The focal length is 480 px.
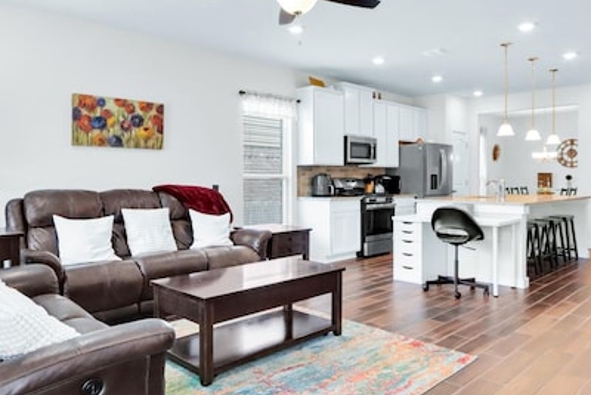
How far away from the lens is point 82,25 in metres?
4.59

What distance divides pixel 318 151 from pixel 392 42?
5.98 feet

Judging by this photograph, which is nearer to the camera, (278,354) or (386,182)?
(278,354)

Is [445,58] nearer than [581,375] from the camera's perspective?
No

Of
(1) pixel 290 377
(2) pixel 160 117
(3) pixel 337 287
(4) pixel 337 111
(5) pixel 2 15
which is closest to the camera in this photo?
(1) pixel 290 377

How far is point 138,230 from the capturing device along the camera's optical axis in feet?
13.7

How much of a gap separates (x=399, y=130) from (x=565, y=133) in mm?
5178

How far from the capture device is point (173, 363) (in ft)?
9.22

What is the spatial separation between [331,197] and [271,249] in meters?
1.82

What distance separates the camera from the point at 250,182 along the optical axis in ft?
20.3

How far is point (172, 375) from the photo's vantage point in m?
2.69

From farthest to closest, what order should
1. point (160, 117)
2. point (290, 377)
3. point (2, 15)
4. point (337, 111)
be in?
point (337, 111) → point (160, 117) → point (2, 15) → point (290, 377)

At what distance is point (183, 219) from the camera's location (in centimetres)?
470

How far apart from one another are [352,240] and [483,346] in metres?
3.62

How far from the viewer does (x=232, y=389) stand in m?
2.50

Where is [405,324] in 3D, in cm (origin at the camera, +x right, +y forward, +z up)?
(83, 359, -96)

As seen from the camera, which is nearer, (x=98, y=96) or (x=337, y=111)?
(x=98, y=96)

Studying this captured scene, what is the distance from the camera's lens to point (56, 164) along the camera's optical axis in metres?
4.47

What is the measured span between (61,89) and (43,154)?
634 mm

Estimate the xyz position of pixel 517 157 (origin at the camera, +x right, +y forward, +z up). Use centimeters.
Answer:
(522, 1124, 93)

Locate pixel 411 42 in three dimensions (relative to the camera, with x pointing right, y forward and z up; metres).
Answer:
(1.27, 5.27, 1.70)

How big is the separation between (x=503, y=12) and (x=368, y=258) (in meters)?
3.58

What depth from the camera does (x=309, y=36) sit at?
16.7 ft
